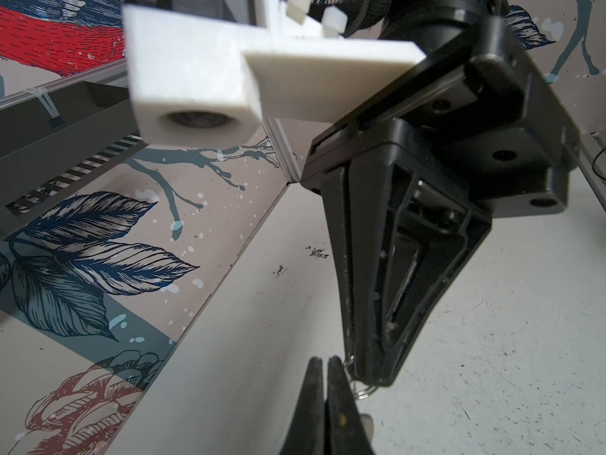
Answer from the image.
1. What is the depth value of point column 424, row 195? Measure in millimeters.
92 mm
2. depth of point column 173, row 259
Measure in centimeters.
57.4 cm
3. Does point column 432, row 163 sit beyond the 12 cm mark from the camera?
nope
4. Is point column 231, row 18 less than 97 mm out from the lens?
yep
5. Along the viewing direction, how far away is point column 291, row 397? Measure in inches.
14.7 in
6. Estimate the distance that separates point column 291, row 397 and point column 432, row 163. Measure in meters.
0.384 m
